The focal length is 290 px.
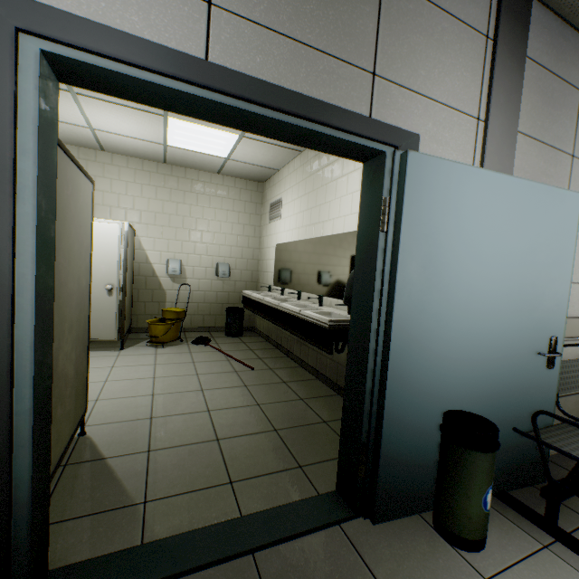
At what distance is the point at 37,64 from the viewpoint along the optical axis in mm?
955

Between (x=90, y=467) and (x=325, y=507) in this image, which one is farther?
(x=90, y=467)

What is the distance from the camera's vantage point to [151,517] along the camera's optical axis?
1.59m

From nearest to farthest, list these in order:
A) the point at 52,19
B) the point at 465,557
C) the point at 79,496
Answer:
the point at 52,19
the point at 465,557
the point at 79,496

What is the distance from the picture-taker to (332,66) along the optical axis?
4.52ft

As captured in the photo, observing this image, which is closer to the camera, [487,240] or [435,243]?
[435,243]

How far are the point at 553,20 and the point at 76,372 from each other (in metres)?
4.08

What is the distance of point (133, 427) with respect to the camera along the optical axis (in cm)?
243

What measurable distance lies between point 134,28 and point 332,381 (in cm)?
341

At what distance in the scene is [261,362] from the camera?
4375 millimetres

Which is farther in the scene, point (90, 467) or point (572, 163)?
point (572, 163)

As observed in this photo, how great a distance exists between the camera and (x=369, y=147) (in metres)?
1.50

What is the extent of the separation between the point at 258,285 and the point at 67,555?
5275 millimetres

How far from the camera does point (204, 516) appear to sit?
5.30ft

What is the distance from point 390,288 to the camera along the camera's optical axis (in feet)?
5.11

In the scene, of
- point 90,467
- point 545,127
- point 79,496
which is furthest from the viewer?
point 545,127

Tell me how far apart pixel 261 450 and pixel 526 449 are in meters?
1.85

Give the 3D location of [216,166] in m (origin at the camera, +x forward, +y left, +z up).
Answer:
(5.48, 1.38, 2.34)

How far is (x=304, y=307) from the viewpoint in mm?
3805

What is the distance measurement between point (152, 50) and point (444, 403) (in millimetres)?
2183

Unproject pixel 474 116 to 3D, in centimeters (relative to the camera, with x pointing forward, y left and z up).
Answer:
(179, -114, 107)

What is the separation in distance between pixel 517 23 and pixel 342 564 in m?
3.25

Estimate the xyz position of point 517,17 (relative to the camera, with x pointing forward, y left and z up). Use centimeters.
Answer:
(182, -143, 171)
